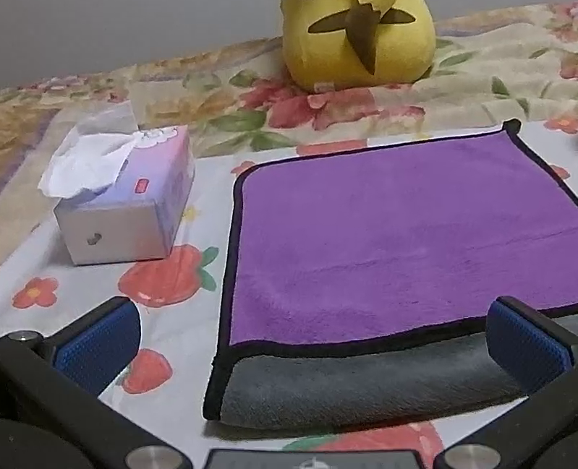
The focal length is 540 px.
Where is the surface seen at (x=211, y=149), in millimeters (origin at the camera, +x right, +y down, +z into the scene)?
(-96, -104, 659)

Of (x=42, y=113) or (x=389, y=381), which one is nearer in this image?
(x=389, y=381)

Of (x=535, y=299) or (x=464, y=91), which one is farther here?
(x=464, y=91)

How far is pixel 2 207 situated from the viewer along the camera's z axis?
0.570 m

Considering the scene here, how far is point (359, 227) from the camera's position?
431 mm

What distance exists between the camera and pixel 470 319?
0.311 metres

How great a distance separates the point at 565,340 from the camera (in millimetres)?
103

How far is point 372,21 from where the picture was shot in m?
0.687

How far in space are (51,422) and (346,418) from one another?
0.220 meters

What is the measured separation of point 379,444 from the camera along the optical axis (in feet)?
0.867

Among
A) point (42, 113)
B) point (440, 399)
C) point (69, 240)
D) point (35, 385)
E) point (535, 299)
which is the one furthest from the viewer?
point (42, 113)

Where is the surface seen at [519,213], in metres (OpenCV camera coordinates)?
(0.188, -0.014, 0.414)

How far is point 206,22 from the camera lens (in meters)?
1.683

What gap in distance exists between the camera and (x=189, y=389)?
31.3cm

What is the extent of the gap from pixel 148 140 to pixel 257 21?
1.338 m

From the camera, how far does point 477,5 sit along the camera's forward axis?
1677 mm

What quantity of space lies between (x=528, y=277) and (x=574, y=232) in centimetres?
7.2

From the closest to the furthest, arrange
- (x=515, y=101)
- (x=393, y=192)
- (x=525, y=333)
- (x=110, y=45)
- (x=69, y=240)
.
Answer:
(x=525, y=333) → (x=69, y=240) → (x=393, y=192) → (x=515, y=101) → (x=110, y=45)

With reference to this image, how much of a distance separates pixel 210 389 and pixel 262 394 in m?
0.029

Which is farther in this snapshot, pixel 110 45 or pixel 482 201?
pixel 110 45

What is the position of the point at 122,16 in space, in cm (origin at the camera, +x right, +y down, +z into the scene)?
(-57.3, -72.3, 165.4)

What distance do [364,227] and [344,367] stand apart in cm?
16.1

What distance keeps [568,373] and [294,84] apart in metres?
0.801
